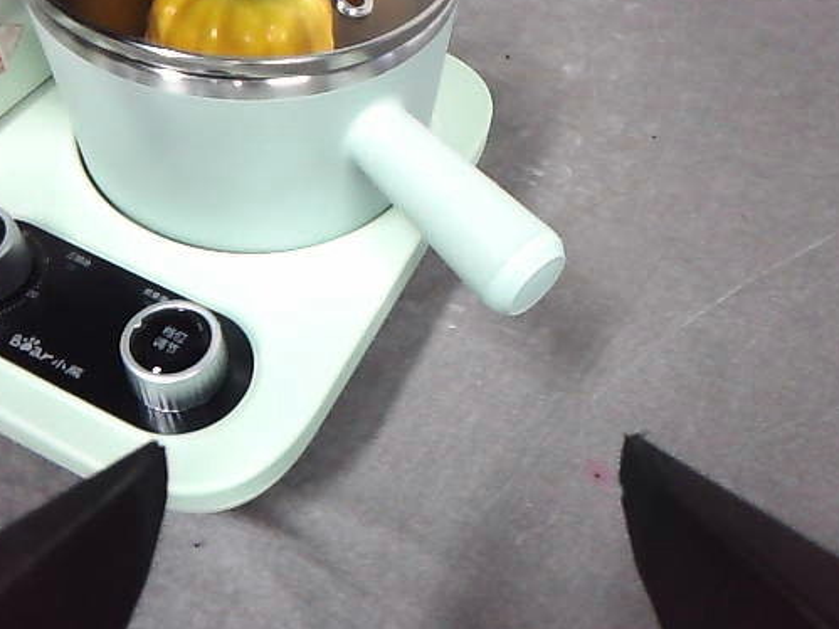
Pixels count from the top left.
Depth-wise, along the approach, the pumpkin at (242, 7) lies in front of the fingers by 22.5 centimetres.
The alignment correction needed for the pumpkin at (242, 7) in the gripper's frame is 6.1 centimetres left and 6.4 centimetres up.
